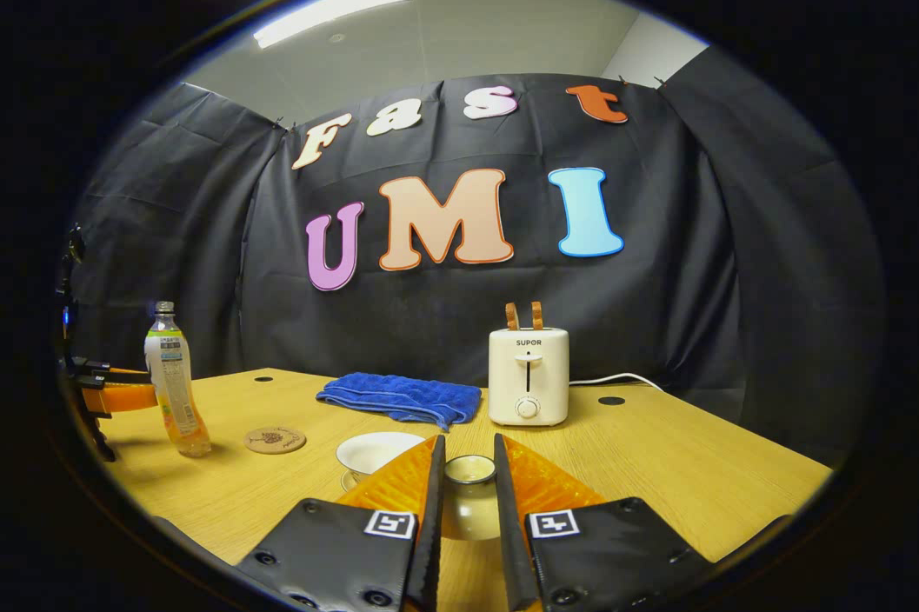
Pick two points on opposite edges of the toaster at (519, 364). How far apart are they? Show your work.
Physical size ≈ 12.3 cm
Edge pixels: (488, 364), (568, 365)
Size in the image = √((568 - 488)² + (365 - 364)²) = 80 px
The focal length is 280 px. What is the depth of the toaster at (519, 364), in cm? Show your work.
Depth = focal length × physical size / size in the image = 280 × 12.3 / 80 = 43.0 cm
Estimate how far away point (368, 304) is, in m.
0.802
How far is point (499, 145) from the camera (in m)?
0.693
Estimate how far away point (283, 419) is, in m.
0.380
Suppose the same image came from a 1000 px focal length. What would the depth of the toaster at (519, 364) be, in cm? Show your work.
Depth = focal length × physical size / size in the image = 1000 × 12.3 / 80 = 153.8 cm
